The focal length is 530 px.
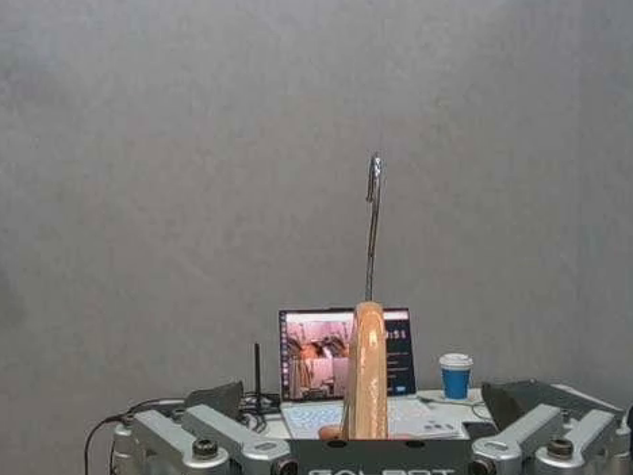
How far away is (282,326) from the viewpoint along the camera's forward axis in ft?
4.362

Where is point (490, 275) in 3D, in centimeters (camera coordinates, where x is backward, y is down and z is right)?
(-161.2, 11.7, 53.6)

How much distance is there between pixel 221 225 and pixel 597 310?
1141 mm

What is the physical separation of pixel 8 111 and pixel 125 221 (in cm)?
41.8

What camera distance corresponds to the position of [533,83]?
1.656 meters

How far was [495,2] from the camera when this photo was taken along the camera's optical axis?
1.651 m

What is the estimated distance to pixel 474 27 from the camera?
1.639 m

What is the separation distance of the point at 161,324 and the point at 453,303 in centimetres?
86.0

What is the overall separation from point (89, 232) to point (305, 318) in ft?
2.125

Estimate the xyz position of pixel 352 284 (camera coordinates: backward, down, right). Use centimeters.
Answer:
(-156.2, 14.1, 10.7)

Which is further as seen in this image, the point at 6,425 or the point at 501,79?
the point at 501,79

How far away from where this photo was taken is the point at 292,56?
157.0 centimetres

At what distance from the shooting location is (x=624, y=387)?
4.616 ft

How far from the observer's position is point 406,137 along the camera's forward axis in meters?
1.600

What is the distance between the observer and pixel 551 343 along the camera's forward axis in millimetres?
1626

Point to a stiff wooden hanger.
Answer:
(365, 371)
